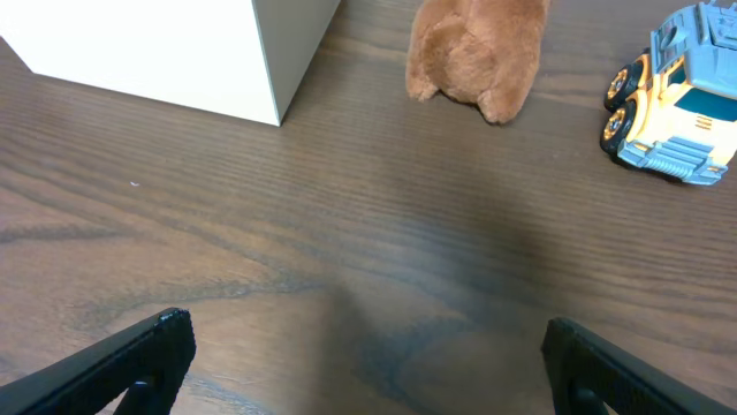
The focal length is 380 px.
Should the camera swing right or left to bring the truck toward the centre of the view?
Right.
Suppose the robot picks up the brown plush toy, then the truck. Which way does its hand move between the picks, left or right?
Right.
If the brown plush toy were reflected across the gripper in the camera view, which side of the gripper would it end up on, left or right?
Left.
